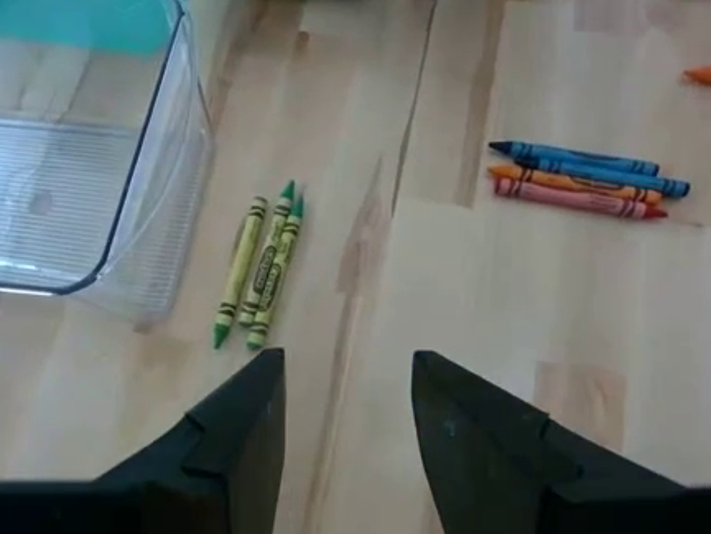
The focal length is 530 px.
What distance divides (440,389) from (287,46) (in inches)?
12.70

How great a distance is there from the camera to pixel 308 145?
1.086 feet

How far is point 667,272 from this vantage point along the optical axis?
0.299m

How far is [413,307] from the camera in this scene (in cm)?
29.5

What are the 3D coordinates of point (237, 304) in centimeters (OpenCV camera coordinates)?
(-6.7, 2.1, 29.6)

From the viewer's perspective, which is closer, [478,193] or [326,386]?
[326,386]

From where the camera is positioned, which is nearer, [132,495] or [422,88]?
[132,495]

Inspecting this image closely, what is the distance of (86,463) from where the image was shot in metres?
0.269

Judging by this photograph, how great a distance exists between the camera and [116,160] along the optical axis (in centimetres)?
33.2

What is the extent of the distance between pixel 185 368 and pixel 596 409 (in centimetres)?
21.4

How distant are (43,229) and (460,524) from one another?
319mm

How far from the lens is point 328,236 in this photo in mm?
310

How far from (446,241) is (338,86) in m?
0.125

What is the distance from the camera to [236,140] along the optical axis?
1.095 ft

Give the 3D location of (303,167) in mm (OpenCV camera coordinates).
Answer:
(-32, -61, 326)

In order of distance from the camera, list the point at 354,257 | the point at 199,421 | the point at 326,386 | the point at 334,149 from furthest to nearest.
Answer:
the point at 334,149 > the point at 354,257 > the point at 326,386 > the point at 199,421

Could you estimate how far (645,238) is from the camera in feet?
1.004

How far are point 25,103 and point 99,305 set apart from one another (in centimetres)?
16.6

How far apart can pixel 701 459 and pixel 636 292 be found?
0.085 m

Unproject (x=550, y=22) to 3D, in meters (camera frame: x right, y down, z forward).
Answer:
(0.124, -0.157, 0.357)

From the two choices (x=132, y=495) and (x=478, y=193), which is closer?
(x=132, y=495)

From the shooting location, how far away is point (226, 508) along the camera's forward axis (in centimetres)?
5.4

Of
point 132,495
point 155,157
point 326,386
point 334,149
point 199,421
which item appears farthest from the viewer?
point 334,149
